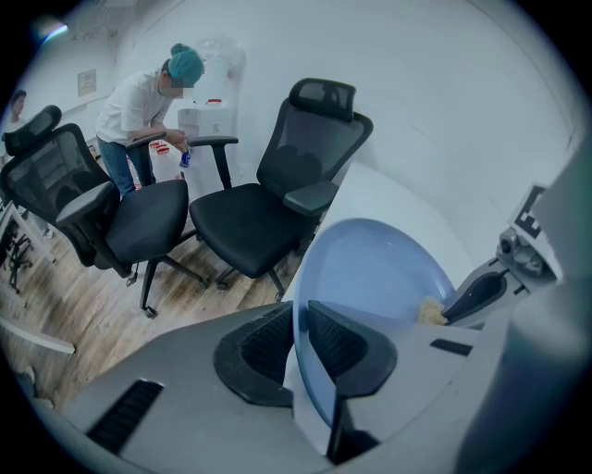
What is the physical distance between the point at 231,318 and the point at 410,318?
0.695ft

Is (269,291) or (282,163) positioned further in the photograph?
(269,291)

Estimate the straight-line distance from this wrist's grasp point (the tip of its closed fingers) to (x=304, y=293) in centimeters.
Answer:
0.9

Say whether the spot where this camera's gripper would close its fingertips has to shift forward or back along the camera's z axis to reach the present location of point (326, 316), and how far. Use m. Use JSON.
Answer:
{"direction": "back", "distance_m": 0.025}

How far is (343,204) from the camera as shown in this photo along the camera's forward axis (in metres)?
0.266

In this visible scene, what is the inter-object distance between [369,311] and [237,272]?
0.942 metres

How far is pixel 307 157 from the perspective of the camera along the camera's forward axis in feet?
2.133

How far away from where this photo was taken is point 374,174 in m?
0.570

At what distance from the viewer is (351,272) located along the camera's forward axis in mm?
154

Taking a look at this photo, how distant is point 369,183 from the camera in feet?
1.410

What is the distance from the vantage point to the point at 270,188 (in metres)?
0.809

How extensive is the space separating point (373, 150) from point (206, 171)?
1.081 m

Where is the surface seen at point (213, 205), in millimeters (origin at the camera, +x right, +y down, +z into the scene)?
(-401, -138, 586)

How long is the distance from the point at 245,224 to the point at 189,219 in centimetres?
90.8

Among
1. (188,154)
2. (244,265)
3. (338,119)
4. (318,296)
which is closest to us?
(318,296)

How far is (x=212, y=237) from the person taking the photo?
498 millimetres

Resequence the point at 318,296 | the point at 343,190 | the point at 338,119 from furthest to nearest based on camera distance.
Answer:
the point at 338,119
the point at 343,190
the point at 318,296

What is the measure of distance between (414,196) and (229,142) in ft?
3.175

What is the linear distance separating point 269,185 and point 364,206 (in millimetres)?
648

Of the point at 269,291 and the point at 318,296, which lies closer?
the point at 318,296

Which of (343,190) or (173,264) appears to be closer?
(343,190)

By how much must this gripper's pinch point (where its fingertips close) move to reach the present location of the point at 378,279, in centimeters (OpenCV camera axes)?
(9.2, 0.2, 4.8)

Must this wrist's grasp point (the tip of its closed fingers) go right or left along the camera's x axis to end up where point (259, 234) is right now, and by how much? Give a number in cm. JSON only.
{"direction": "left", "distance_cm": 17.1}

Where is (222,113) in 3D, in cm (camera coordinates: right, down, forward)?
(-50.8, -81.0, 68.0)

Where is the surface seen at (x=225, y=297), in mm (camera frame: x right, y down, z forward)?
(-466, 392, 780)

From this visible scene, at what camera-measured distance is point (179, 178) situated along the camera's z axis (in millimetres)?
1016

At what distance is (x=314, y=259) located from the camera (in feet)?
0.448
